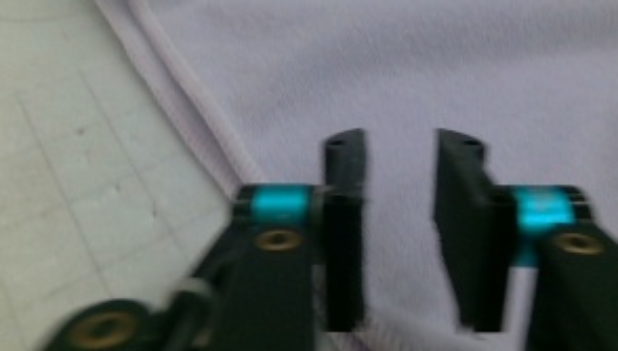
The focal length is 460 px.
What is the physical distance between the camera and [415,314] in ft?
0.328

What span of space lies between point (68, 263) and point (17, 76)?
74 mm

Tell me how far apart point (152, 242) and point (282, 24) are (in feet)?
0.310

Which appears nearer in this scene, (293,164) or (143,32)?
(293,164)

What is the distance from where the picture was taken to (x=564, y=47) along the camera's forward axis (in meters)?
0.189

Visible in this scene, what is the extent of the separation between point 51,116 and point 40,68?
2.3 cm

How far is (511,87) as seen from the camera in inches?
6.86

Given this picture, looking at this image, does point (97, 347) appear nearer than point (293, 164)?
Yes

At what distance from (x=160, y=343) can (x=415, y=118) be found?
0.401 feet

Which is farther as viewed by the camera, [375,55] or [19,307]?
[375,55]

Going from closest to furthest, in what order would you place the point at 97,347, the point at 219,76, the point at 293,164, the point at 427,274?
the point at 97,347, the point at 427,274, the point at 293,164, the point at 219,76

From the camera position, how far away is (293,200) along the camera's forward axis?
83mm

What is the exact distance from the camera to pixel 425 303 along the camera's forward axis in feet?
0.341

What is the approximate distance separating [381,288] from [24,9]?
0.552ft

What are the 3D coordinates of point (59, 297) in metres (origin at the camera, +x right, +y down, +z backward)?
(-0.061, 0.030, -0.121)

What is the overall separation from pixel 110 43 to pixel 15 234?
3.06 inches

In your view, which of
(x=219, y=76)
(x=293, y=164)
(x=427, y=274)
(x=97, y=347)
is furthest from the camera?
(x=219, y=76)

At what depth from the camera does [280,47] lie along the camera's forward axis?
170 mm

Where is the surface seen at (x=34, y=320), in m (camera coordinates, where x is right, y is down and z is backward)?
(-0.065, 0.034, -0.118)

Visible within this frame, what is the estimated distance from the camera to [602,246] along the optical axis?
66mm

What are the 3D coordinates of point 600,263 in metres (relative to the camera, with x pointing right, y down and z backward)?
(0.042, 0.013, -0.063)

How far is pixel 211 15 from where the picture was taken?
17.7cm

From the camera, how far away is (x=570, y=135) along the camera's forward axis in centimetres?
16.3
